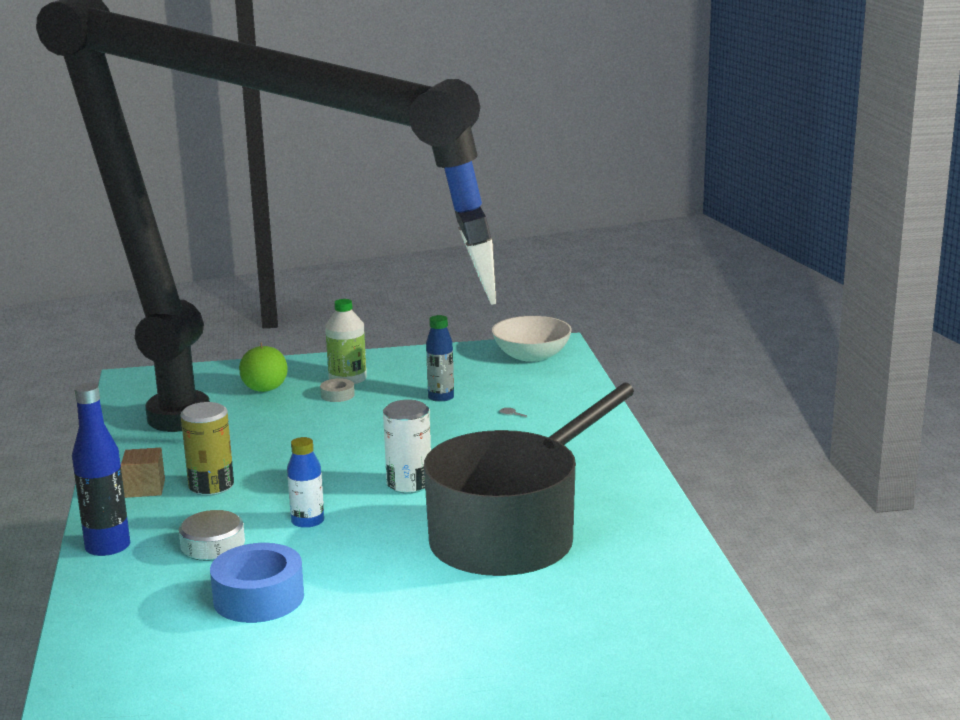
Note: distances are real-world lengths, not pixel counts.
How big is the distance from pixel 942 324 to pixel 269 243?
7.051 ft

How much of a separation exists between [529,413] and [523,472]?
32.8 centimetres

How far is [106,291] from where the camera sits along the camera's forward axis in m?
5.017

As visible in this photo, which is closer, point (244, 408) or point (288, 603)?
point (288, 603)

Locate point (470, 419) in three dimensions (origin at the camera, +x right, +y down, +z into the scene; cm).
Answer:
(-1.5, 9.5, 226.6)

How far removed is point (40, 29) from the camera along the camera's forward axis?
2.053m

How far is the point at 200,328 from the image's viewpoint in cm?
225.0

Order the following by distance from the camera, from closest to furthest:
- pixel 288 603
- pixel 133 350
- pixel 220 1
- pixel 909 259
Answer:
1. pixel 288 603
2. pixel 909 259
3. pixel 133 350
4. pixel 220 1

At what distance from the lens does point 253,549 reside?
1791 mm

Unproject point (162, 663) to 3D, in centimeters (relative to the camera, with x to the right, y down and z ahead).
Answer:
(-36.9, 35.3, 164.3)

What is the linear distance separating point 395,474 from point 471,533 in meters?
0.256

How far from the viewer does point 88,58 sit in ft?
6.796

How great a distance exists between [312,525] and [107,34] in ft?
2.517

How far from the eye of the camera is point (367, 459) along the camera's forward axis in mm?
2137

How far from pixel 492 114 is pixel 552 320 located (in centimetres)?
289.0

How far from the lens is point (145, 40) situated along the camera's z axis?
2.024 metres

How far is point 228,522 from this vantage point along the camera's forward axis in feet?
6.189

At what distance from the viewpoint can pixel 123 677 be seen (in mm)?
1619

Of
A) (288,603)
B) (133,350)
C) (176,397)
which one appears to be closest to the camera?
(288,603)

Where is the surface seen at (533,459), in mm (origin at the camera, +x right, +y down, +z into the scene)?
(74, 137, 1949)

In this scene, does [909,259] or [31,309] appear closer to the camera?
[909,259]

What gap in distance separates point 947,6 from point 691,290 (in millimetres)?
2040
